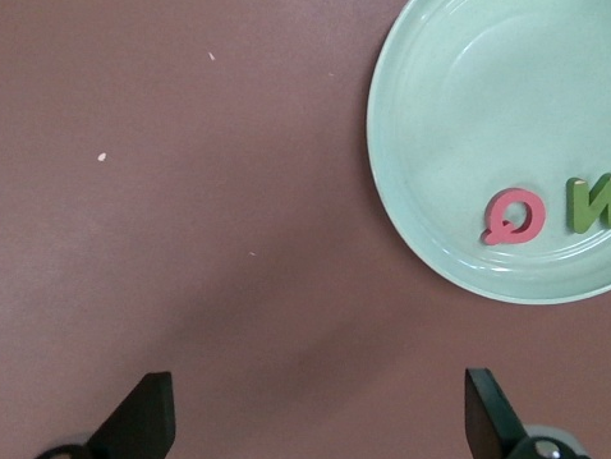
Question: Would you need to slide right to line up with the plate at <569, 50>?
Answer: yep

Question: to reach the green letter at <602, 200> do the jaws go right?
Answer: yep

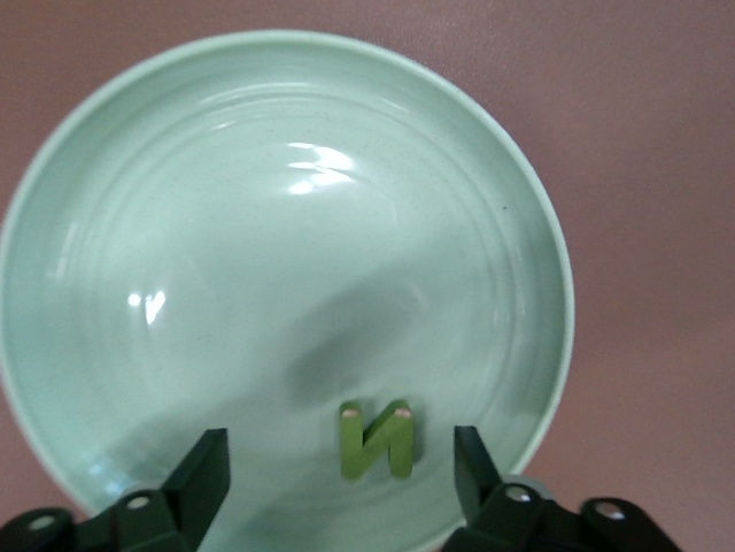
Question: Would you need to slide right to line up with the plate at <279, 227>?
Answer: nope

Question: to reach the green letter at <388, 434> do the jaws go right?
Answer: yep

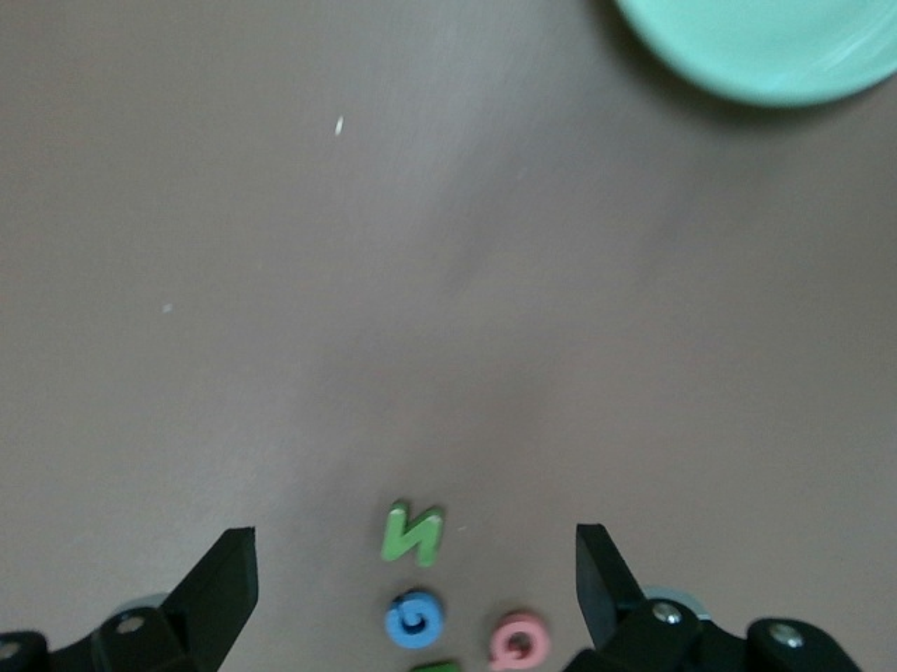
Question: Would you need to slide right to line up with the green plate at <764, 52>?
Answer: yep

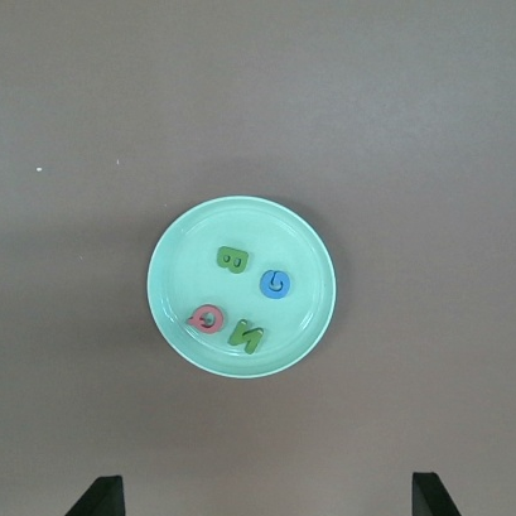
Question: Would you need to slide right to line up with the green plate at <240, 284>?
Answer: nope

